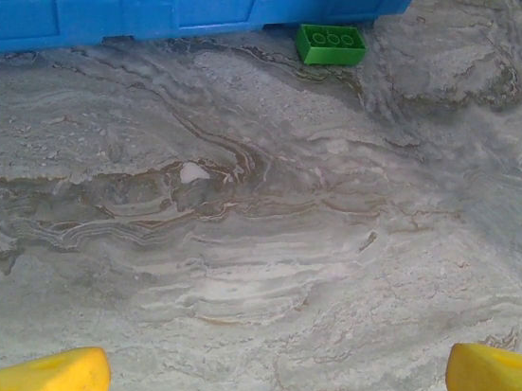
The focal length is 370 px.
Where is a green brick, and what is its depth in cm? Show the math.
Pixel: (321, 44)
Opposite edges: (295, 43), (364, 47)
Span in pixels = √((364 - 295)² + (47 - 43)²) = 69 px
Real span ≈ 7.0 cm
Depth = focal length × real span / span in pixels = 370 × 7.0 / 69 = 37.5 cm
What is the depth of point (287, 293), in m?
0.263
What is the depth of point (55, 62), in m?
0.288
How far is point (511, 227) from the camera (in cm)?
35.4
